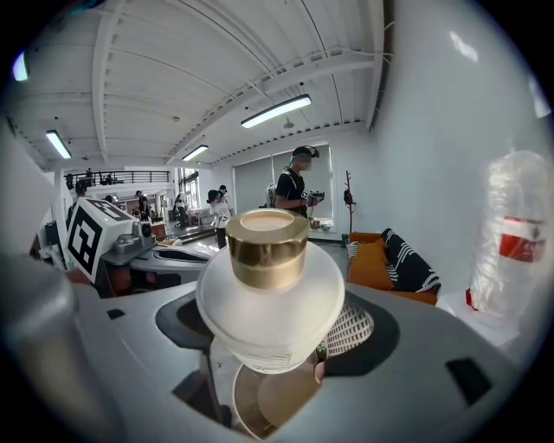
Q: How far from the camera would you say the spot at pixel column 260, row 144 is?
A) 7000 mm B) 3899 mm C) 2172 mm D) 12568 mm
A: B
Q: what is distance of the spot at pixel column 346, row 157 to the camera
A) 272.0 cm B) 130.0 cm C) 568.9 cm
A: A
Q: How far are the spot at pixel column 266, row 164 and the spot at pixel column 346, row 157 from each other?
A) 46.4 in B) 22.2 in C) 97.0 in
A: C
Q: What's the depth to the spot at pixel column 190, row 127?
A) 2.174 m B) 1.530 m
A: A
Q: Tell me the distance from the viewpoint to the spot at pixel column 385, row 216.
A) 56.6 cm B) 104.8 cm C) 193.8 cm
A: C
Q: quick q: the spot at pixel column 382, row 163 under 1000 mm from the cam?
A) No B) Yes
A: A
